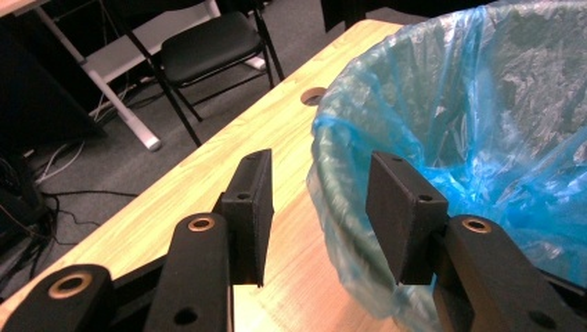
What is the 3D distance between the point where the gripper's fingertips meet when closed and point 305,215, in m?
0.255

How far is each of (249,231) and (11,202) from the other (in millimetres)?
1597

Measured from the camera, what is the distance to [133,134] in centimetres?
167.8

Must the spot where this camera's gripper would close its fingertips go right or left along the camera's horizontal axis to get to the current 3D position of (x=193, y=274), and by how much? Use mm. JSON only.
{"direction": "left", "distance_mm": 28}

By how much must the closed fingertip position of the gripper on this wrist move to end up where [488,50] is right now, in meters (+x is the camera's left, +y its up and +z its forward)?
(-0.125, 0.088, 0.093)

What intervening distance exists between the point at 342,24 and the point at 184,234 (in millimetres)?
1982

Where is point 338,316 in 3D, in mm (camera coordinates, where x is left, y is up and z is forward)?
(-43, -142, 284)

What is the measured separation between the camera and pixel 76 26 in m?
1.511

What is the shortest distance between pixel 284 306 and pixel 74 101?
149.9 cm

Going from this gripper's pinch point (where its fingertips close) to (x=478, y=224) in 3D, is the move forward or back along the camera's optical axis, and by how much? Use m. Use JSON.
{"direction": "back", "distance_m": 0.043}

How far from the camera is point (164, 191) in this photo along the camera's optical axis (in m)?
0.447

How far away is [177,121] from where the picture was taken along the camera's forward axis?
5.451 ft

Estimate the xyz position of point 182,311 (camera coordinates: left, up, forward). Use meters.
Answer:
(0.018, -0.023, 0.047)

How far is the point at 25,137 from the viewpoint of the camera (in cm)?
152.1

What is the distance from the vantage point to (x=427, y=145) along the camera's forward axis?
23.0cm

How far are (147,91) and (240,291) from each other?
196.0cm

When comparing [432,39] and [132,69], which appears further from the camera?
[132,69]

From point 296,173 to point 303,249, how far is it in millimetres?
111

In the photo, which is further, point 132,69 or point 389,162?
point 132,69

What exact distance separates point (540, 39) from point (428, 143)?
9.6cm

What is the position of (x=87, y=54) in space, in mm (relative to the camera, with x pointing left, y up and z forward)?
(1101, 599, 1595)

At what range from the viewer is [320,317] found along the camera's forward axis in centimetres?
28.7

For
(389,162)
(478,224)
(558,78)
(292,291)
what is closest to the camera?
(478,224)

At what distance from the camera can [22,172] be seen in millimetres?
1513

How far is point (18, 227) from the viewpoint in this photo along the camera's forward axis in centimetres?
121.2

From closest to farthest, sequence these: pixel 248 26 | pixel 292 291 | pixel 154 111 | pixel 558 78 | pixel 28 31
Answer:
pixel 558 78, pixel 292 291, pixel 248 26, pixel 28 31, pixel 154 111

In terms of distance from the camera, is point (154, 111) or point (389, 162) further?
point (154, 111)
